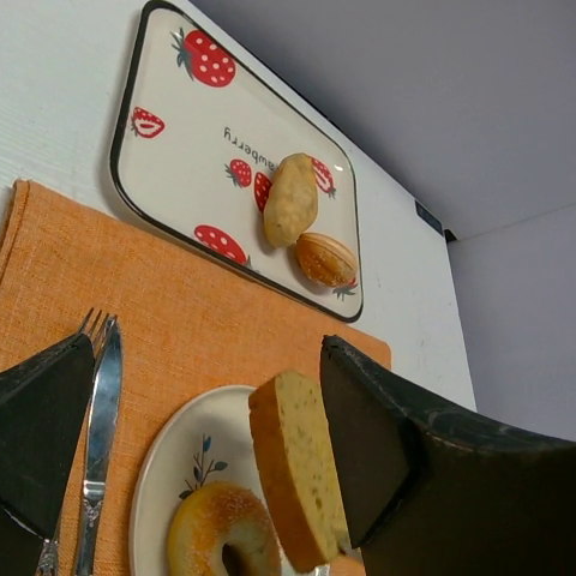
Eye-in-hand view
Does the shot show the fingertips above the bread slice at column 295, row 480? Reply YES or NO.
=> YES
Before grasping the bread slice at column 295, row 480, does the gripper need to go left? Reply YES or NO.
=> NO
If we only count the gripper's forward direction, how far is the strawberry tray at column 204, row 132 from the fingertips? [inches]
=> 13.7 in
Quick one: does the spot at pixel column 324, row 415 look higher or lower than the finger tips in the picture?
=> lower
